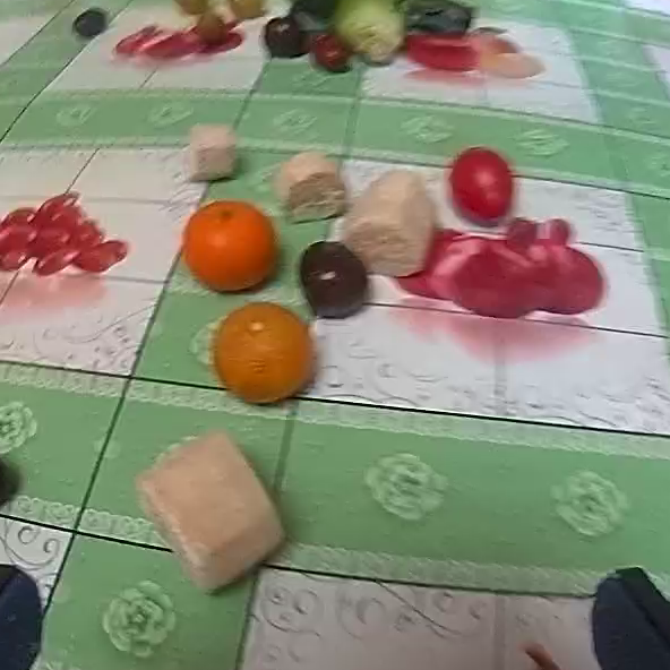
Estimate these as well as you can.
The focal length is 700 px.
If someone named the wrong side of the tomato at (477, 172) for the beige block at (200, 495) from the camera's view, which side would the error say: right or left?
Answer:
right
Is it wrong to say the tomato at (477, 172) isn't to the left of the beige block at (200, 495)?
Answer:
no
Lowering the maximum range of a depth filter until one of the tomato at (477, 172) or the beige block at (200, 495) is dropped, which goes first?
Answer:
the tomato
